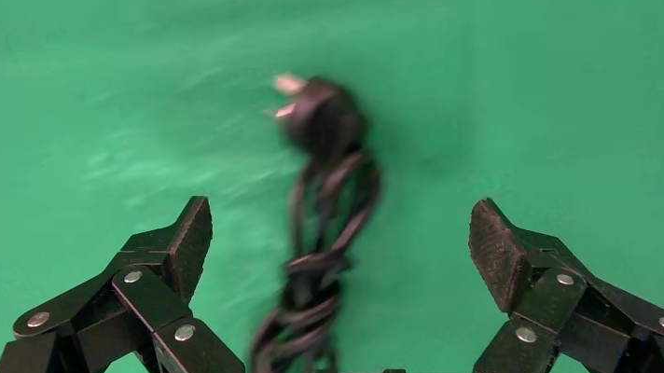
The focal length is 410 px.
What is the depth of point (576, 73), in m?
0.228
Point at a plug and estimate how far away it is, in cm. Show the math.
Location: (322, 119)
Opposite edges: (291, 74), (345, 155)
Span in the image = sqrt((345 - 291)^2 + (155 - 74)^2) = 97 px
Actual span ≈ 5.8 cm
Depth = focal length * actual span / span in the image = 410 * 5.8 / 97 = 24.5 cm
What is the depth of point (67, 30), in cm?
24.2
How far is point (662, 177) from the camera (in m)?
0.236
